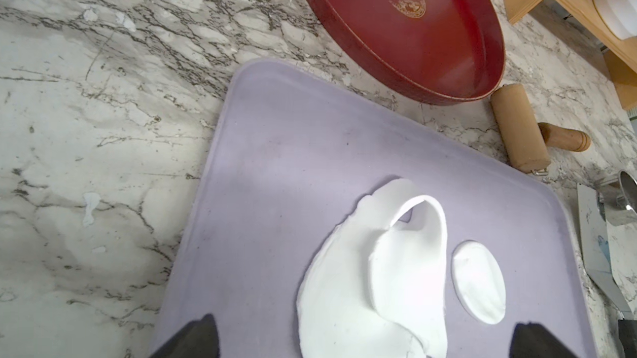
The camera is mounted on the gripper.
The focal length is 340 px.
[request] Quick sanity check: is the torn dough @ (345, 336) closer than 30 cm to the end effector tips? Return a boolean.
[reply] true
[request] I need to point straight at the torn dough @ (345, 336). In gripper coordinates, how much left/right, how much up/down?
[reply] 1.1 cm to the left, then 10.8 cm down
